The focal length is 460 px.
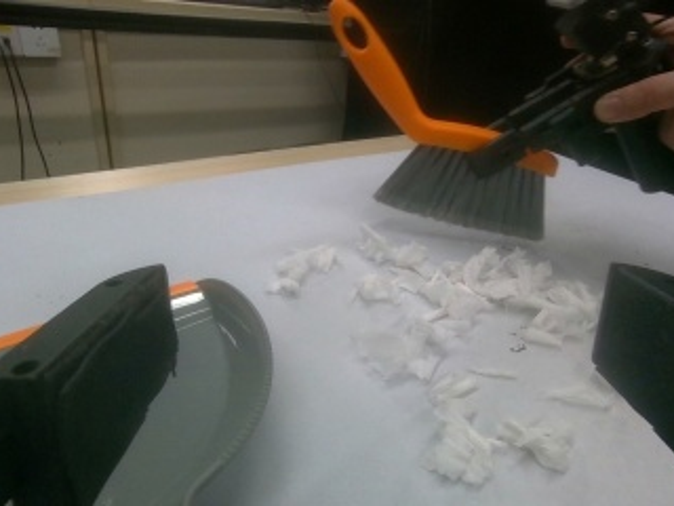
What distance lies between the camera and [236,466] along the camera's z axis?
0.187 meters

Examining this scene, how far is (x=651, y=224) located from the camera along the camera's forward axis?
47.3cm

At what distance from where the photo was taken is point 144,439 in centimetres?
19.1

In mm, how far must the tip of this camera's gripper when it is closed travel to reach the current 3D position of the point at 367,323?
167

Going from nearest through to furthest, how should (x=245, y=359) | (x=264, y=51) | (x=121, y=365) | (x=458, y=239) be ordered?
(x=121, y=365) < (x=245, y=359) < (x=458, y=239) < (x=264, y=51)

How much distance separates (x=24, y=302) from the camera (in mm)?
257

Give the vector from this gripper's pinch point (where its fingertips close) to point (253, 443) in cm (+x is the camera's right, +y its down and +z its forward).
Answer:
(-4.6, 7.5, 8.3)

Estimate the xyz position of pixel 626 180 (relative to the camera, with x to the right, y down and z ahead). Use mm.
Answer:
(382, -96, 597)

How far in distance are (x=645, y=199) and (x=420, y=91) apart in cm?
104.7

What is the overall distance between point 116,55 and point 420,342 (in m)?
1.383

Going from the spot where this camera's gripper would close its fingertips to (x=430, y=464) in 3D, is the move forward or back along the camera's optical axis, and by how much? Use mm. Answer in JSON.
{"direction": "forward", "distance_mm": 84}

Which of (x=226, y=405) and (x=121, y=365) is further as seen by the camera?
(x=226, y=405)

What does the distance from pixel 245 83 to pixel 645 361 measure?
1.664 metres

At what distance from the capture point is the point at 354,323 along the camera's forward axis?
0.903 ft

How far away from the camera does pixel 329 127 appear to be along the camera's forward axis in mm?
1886

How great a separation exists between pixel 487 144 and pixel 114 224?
283 mm

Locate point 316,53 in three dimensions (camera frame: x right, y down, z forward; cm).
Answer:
(-7.5, -74.0, 169.7)

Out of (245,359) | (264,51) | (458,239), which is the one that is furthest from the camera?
(264,51)

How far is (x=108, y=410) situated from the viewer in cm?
7.1

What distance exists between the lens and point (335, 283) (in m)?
0.309

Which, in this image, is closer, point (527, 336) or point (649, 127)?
point (527, 336)

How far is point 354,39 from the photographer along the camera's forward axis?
303mm

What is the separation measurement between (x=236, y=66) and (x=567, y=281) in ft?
4.767

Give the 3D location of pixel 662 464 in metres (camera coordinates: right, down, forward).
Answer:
(0.152, 0.099, 0.211)

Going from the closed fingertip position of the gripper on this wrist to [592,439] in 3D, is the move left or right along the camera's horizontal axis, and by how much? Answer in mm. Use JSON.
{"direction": "right", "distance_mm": 114}

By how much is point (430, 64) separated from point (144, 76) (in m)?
0.875

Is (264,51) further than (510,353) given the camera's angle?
Yes
